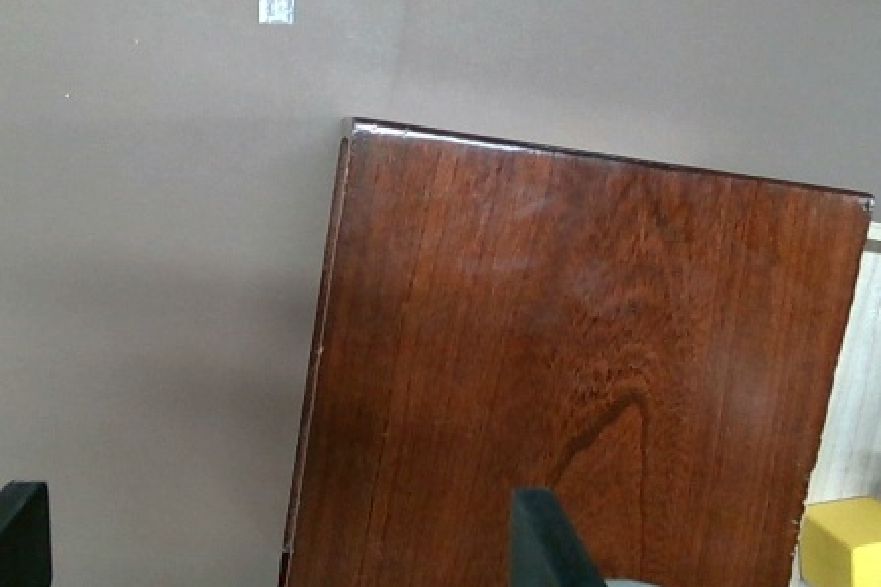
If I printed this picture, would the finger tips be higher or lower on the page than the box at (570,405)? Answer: lower
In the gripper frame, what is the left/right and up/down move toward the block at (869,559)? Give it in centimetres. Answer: right 31.8 cm, down 16.2 cm
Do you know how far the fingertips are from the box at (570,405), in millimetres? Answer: 259 mm
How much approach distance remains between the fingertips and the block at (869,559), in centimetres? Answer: 26.8 cm
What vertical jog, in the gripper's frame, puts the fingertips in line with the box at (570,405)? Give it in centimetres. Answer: down 5.4 cm
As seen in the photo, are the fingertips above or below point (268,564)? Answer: above
